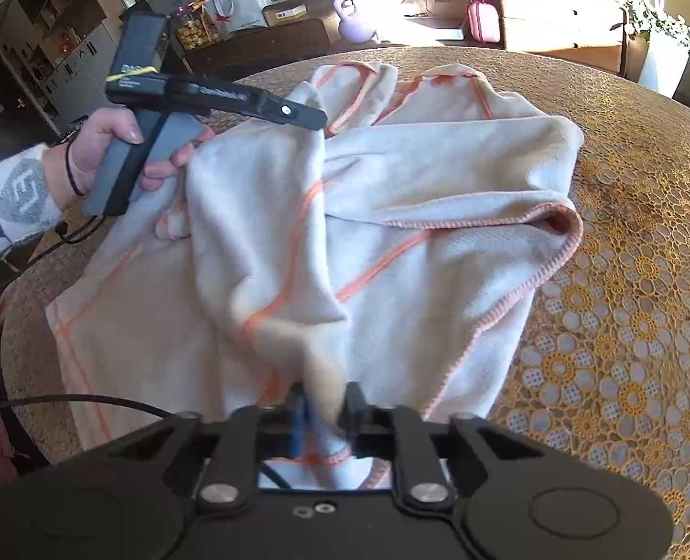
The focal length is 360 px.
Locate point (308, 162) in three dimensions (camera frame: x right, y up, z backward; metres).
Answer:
(-0.027, 0.089, -0.258)

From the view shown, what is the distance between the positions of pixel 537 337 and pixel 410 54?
1.508 feet

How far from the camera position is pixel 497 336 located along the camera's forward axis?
0.165 metres

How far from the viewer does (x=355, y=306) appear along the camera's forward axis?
8.01 inches

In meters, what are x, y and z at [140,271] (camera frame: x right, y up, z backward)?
(-0.183, 0.011, -0.282)

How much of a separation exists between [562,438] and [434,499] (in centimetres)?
13.2

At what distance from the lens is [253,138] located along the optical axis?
30.7 centimetres

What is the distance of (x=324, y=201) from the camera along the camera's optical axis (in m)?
0.239

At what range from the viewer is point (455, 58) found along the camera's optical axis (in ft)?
1.345

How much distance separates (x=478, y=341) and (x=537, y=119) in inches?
8.15

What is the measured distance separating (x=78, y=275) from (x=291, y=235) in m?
0.310

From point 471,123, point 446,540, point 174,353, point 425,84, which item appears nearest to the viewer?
point 446,540

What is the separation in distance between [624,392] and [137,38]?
386mm

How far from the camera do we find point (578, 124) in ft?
0.910

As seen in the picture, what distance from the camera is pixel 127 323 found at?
0.249 metres

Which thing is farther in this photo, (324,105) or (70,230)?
(70,230)

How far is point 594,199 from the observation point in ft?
0.718

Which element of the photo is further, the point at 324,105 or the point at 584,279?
the point at 324,105

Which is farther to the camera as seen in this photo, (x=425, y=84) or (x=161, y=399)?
(x=425, y=84)

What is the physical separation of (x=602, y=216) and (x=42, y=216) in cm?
48.4

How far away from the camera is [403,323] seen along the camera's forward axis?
192 millimetres

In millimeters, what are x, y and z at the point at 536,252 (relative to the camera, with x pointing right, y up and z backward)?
(107, 17, -178)

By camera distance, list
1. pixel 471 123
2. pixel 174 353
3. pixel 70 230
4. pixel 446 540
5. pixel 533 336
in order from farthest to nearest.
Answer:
pixel 70 230 → pixel 471 123 → pixel 174 353 → pixel 533 336 → pixel 446 540
